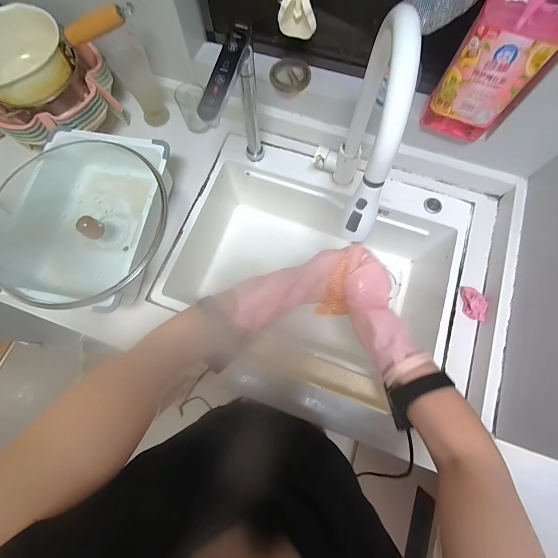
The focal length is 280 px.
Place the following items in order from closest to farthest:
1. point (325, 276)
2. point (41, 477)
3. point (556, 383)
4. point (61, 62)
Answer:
point (41, 477) → point (325, 276) → point (556, 383) → point (61, 62)

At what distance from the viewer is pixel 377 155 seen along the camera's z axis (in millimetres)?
316

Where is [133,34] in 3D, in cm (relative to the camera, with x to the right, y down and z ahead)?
(-27.8, -46.7, 54.2)

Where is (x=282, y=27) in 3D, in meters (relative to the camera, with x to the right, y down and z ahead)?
(0.006, -0.440, 0.497)

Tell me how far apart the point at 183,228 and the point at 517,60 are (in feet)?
2.072

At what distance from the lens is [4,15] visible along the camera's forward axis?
0.530 m

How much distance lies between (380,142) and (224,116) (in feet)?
1.665

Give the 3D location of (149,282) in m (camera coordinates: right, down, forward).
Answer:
(-0.276, 0.007, 0.602)

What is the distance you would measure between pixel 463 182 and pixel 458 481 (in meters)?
0.605

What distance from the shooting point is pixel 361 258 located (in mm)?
461

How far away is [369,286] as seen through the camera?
0.452 m

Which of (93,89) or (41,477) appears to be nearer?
(41,477)

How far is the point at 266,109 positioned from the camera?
62.2cm

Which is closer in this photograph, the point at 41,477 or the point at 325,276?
the point at 41,477

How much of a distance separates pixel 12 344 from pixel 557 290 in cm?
198.9

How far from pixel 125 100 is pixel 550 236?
3.261 feet

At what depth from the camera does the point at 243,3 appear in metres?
0.540

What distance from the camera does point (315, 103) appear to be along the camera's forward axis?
0.652 meters

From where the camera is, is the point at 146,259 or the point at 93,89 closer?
the point at 146,259

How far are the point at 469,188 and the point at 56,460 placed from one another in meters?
0.800

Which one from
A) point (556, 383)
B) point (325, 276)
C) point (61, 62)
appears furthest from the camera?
point (61, 62)

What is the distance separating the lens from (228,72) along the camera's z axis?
0.412 metres

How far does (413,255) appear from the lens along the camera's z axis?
2.775 ft
